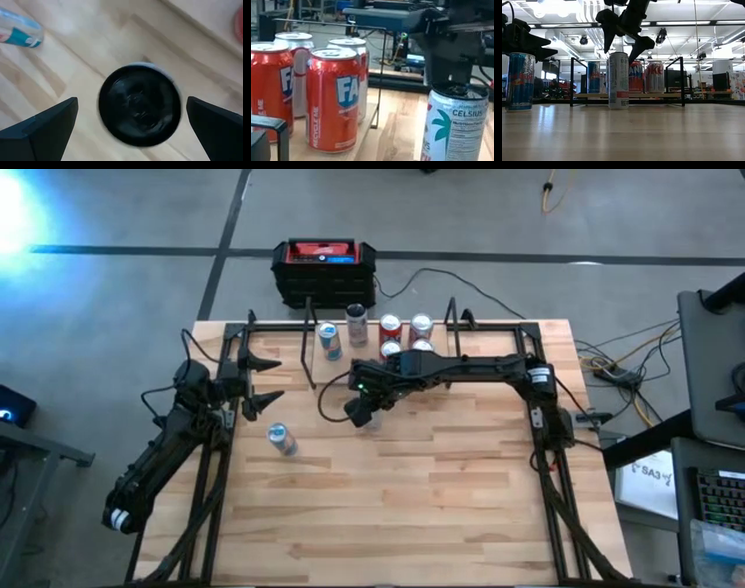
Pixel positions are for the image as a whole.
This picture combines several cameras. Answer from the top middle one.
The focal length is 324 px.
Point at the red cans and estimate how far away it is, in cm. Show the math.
Location: (333, 98)
Opposite edges: (307, 99), (359, 99)
Apparent span = 359 - 307 = 52 px
Real span: about 6.1 cm
Distance from the camera = focal length * real span / apparent span = 324 * 6.1 / 52 = 38.0 cm
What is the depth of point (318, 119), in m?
0.385
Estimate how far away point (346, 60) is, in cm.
37.5
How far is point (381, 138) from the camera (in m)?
0.555
